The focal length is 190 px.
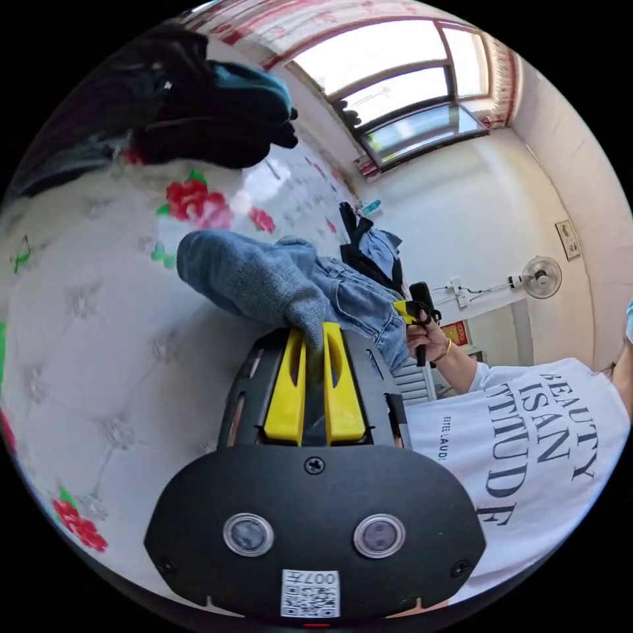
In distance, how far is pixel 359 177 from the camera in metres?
1.794

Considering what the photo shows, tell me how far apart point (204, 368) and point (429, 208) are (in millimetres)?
2245

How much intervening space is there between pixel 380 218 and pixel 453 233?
2.660ft

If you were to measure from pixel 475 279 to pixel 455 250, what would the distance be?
0.358 meters

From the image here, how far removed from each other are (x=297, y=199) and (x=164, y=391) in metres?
0.654

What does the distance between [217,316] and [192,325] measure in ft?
0.124

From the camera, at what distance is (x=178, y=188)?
21.0cm

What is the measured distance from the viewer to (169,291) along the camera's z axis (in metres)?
0.183

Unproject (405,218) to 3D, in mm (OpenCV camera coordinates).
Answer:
(936, -1107, 1685)

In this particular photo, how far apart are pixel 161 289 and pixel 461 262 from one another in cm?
216.0

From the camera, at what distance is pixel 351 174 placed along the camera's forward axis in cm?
176.3

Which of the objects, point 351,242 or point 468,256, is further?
point 468,256

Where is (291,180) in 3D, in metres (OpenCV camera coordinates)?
(-0.101, -0.530, 0.578)

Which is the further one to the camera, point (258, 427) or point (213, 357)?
point (213, 357)

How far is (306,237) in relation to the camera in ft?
1.701

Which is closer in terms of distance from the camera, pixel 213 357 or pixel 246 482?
pixel 246 482

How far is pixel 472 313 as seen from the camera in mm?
1499

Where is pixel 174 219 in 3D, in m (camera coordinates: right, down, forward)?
(-0.214, -0.153, 0.202)

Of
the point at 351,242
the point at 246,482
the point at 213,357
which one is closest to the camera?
the point at 246,482

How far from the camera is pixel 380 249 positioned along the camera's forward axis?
3.180ft

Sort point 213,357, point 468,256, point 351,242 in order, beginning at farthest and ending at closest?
point 468,256 > point 351,242 > point 213,357

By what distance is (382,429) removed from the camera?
2.40 inches

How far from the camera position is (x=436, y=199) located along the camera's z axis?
145.8 cm
